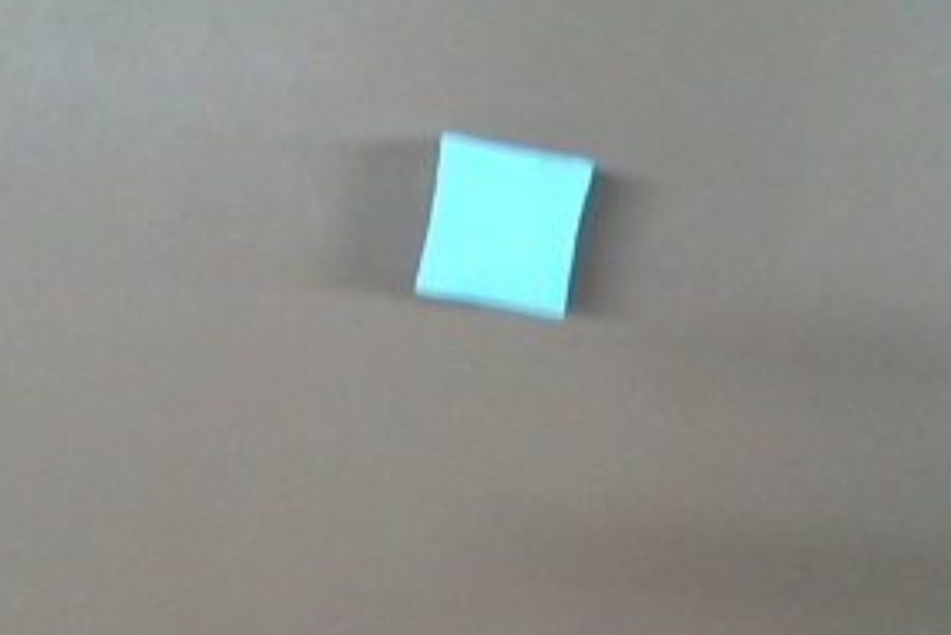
Operator: Any idea how wide the blue block is, in inches? Just the number.
Robot: 2.2
Operator: Tell me how far into the scene the blue block sits, measured from the camera. [inches] Just the number.
Robot: 19.4
